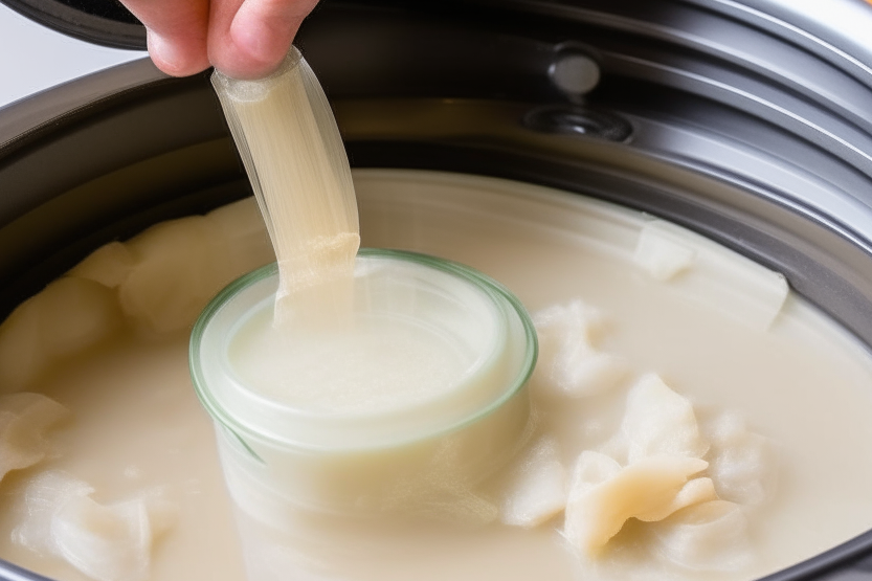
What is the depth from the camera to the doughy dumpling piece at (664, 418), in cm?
73.6
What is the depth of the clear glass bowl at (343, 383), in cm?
72.5
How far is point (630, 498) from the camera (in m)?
0.71
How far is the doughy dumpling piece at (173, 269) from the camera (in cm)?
79.4
